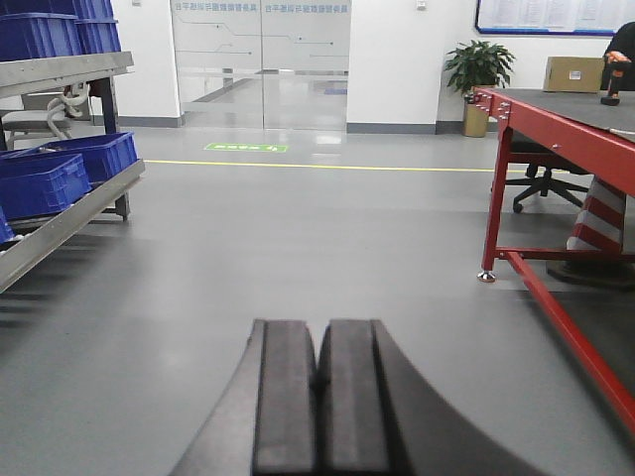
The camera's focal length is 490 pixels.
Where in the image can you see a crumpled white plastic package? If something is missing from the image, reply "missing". missing
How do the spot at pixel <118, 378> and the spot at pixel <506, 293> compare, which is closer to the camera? The spot at pixel <118, 378> is nearer.
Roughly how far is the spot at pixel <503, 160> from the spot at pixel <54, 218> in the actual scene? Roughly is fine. Best guess: 1.7 m.
